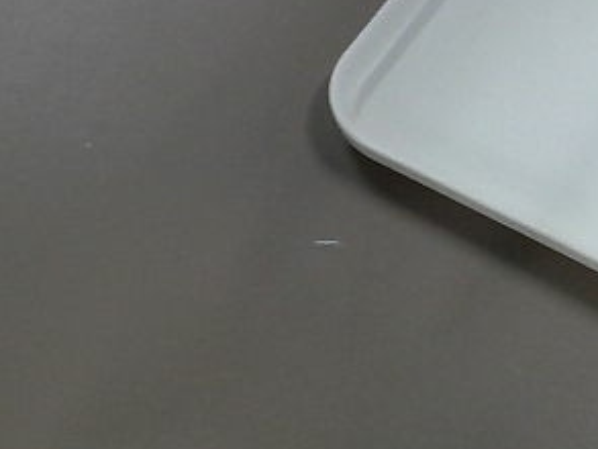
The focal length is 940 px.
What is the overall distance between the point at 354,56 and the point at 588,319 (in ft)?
0.45

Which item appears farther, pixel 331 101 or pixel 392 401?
pixel 331 101

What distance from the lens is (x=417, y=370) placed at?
32.9cm

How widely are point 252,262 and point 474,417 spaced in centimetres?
9.8

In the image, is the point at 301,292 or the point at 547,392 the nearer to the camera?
the point at 547,392

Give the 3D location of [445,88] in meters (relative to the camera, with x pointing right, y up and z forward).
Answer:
(0.059, 0.055, 0.384)

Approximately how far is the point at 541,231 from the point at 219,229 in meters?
0.12

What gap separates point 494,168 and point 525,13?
0.08m

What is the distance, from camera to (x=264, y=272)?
35.2 cm

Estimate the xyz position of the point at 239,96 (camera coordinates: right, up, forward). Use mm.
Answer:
(-25, 53, 393)

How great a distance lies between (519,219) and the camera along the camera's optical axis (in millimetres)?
343

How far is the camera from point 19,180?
38.3cm

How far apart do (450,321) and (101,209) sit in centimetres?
14.2

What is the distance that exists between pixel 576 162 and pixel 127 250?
17.3cm

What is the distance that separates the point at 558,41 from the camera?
0.39 metres

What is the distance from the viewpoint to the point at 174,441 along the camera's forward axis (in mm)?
324

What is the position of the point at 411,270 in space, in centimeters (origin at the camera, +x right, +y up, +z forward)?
(4.1, -1.7, 34.8)

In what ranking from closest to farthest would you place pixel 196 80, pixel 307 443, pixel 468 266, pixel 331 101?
pixel 307 443 < pixel 468 266 < pixel 331 101 < pixel 196 80

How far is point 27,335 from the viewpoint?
0.35 m

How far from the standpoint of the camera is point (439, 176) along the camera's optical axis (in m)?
0.35

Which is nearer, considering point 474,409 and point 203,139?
point 474,409

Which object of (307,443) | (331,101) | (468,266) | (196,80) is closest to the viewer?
(307,443)

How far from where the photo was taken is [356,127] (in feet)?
1.24
